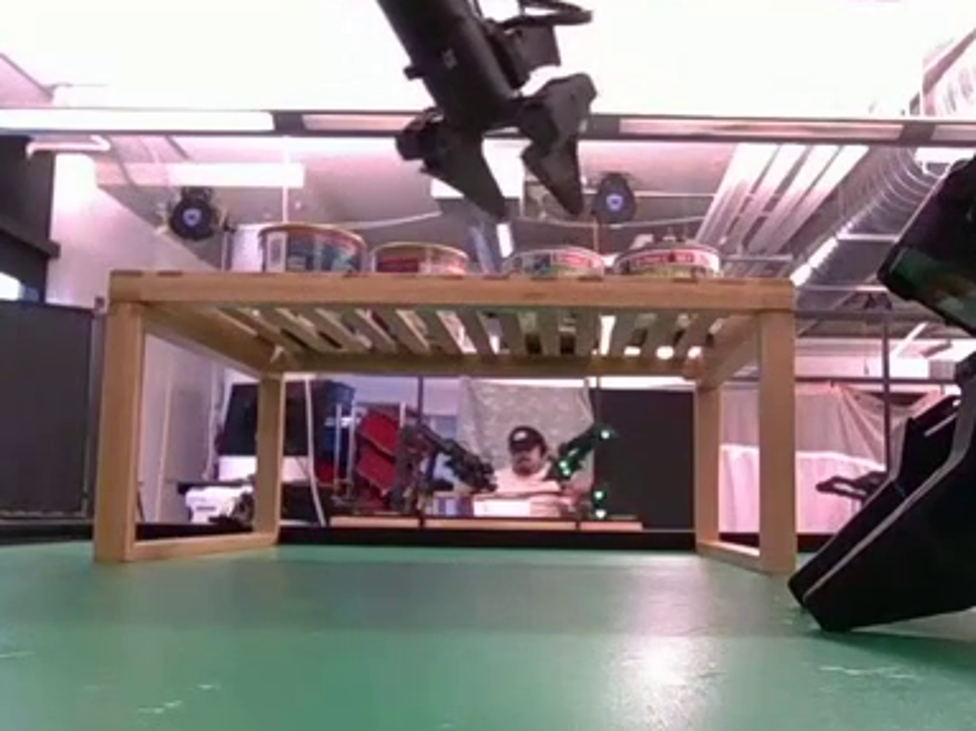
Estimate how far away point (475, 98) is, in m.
0.581
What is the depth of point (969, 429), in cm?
21.2
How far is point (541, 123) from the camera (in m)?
0.541
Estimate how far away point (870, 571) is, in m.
0.220
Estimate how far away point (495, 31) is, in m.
0.582
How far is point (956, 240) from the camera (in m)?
0.239
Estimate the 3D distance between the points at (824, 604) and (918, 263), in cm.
11.1
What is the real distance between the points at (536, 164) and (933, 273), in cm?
37.8
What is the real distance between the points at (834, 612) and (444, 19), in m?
0.482
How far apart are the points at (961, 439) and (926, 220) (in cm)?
6.9
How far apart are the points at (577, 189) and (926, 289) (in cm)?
39.4
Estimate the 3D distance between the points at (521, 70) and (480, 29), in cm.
4.1
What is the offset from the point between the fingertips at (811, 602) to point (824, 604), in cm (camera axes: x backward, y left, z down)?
3.3, 0.6, -0.6
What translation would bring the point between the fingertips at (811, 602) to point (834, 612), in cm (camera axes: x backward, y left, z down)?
3.4, 0.4, -0.4
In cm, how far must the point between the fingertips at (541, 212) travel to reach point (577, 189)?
5.1
